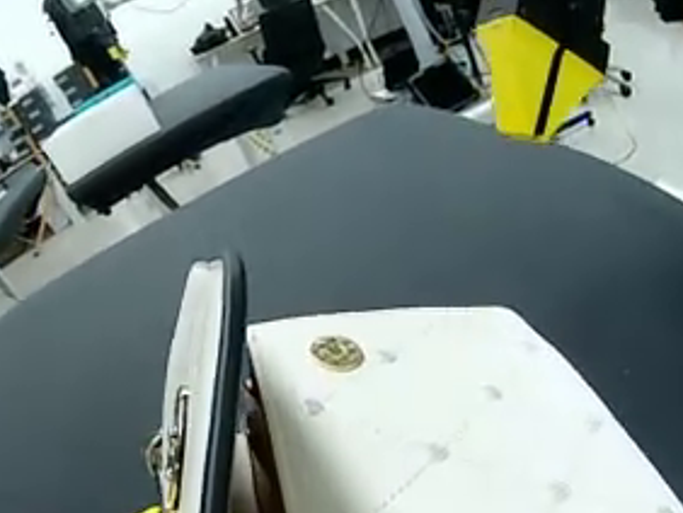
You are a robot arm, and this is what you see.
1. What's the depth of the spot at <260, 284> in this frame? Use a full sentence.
From the viewpoint of this photo, the spot at <260, 284> is 427 millimetres away.
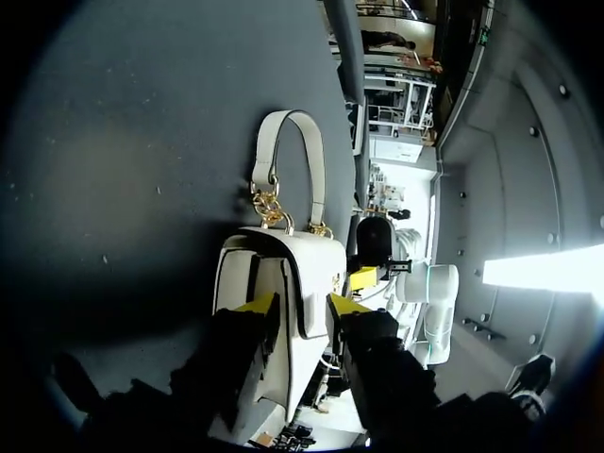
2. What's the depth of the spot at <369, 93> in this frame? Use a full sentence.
From the viewpoint of this photo, the spot at <369, 93> is 2783 millimetres away.
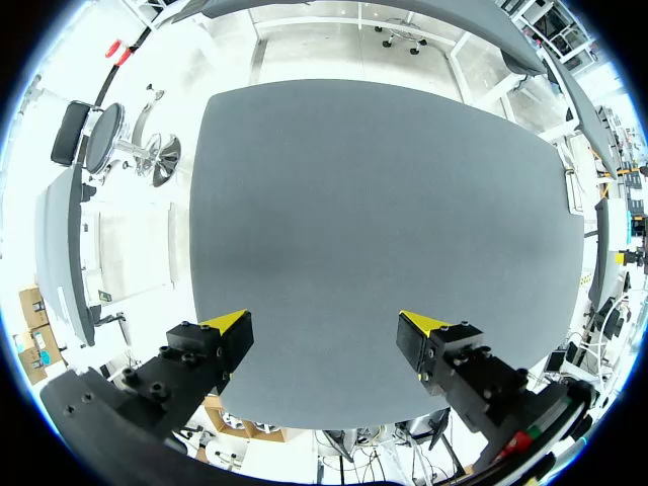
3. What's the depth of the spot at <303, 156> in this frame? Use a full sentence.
From the viewpoint of this photo, the spot at <303, 156> is 310 millimetres away.
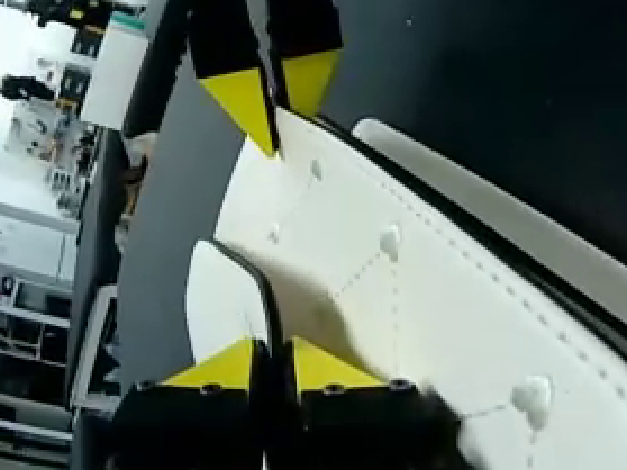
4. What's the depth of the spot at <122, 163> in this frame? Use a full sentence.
From the viewpoint of this photo, the spot at <122, 163> is 2165 millimetres away.
